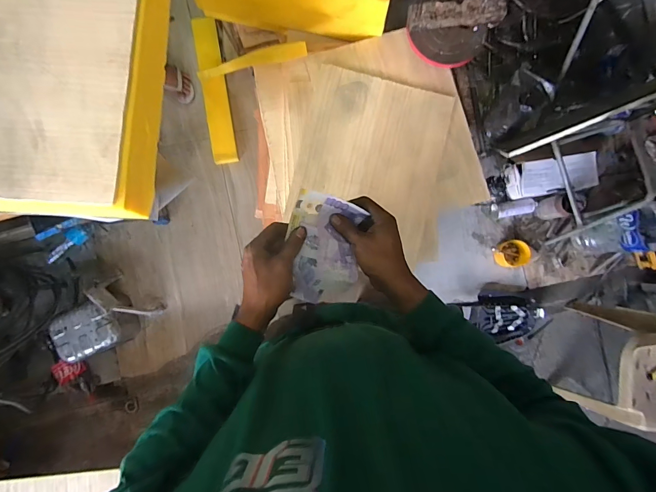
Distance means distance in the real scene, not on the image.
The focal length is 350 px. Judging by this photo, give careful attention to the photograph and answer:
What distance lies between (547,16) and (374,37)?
1.127 m

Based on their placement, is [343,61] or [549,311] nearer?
[343,61]

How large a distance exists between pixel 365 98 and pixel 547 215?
99.2 cm

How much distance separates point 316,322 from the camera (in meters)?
0.611

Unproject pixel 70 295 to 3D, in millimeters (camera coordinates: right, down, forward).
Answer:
(-1162, 222, 1567)

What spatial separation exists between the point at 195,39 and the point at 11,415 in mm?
1991

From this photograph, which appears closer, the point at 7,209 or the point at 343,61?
the point at 7,209

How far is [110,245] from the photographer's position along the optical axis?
1572 millimetres

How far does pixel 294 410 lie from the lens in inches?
12.15

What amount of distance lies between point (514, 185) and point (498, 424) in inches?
58.66

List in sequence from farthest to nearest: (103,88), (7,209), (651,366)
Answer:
(651,366), (7,209), (103,88)

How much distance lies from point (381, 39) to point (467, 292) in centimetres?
110.0

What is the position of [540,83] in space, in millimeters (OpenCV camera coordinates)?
(865, -663, 1426)

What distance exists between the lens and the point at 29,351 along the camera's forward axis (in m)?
1.448

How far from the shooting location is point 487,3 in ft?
3.584

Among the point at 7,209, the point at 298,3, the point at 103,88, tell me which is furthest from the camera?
the point at 298,3

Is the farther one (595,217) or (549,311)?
(549,311)

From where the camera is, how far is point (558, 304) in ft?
5.514

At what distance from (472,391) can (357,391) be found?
10.1cm

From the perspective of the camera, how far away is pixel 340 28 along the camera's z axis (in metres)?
1.162

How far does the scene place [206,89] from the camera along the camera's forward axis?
1537 mm

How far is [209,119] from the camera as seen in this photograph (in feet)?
5.123

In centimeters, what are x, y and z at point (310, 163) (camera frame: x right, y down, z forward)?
(-5.9, -27.3, 115.3)
